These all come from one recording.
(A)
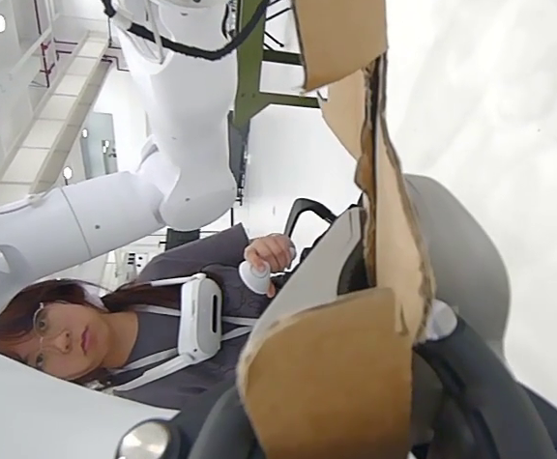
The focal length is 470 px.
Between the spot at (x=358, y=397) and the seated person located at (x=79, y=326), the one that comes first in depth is the spot at (x=358, y=397).
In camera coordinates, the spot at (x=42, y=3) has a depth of 667 cm.
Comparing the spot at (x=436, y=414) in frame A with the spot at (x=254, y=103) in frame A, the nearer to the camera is the spot at (x=436, y=414) in frame A.
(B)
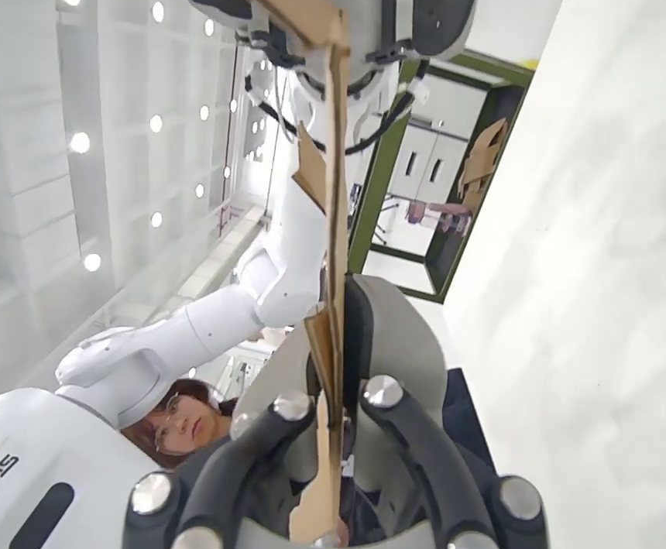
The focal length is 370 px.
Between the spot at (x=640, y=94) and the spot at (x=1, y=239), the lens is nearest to the spot at (x=640, y=94).
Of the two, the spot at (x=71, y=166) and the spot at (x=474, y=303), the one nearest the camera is the spot at (x=474, y=303).
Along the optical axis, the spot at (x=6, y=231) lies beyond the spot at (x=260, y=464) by 404 cm.
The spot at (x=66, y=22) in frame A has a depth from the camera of 679 cm.
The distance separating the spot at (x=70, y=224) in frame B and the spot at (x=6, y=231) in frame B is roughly 70 cm.
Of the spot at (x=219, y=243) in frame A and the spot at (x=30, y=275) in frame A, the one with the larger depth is the spot at (x=219, y=243) in frame A.
